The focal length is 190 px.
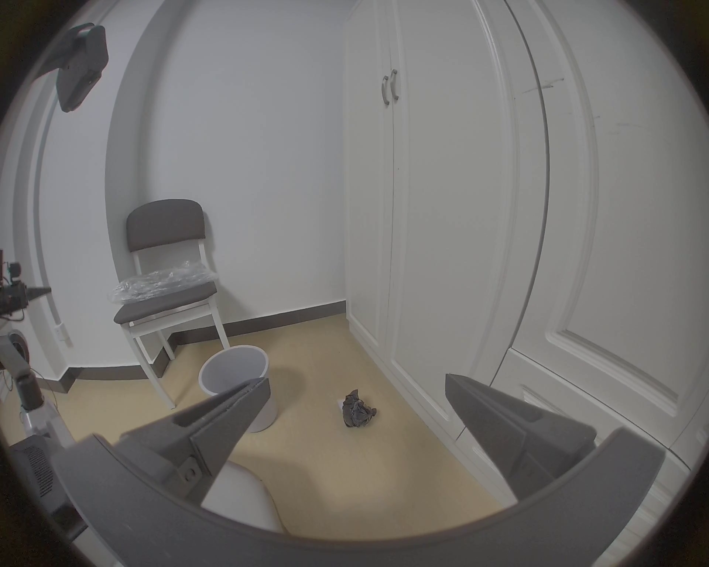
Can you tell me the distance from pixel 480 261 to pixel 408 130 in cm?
38.1

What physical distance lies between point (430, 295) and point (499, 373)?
24.0 cm

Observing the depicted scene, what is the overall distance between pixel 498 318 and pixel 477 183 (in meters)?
0.255

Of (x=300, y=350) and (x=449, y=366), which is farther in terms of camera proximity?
(x=300, y=350)

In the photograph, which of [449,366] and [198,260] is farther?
[198,260]

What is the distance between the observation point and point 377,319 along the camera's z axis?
2.432ft

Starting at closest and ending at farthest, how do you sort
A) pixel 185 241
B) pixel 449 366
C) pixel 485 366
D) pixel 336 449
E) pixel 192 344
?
pixel 485 366
pixel 449 366
pixel 336 449
pixel 185 241
pixel 192 344

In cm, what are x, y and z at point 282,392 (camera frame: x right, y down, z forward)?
(-29.3, 44.2, 68.8)

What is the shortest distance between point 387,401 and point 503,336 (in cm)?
53.8

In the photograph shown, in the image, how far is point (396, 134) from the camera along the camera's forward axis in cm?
45.0

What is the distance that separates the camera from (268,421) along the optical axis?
1.735 ft

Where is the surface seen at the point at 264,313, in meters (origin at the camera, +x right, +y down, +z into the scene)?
(-0.536, 0.177, 1.076)

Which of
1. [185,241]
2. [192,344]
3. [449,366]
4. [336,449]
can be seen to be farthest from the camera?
[192,344]

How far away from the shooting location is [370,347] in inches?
34.69

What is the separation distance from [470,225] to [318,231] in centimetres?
87.1

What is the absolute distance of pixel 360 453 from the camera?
47.6 cm

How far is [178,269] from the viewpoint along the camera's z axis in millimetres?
654

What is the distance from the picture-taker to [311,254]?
108.8 centimetres

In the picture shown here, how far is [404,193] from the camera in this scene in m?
0.480

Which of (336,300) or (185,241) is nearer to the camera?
(185,241)

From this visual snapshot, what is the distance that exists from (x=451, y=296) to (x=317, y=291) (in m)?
0.898

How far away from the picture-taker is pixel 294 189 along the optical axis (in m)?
0.929

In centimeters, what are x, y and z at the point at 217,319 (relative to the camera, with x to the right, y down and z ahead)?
(-50.6, 13.1, 60.6)
